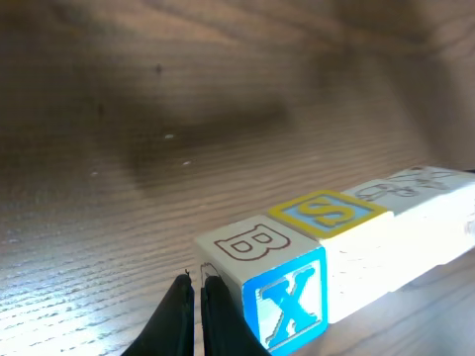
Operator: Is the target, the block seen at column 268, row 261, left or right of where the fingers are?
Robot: right
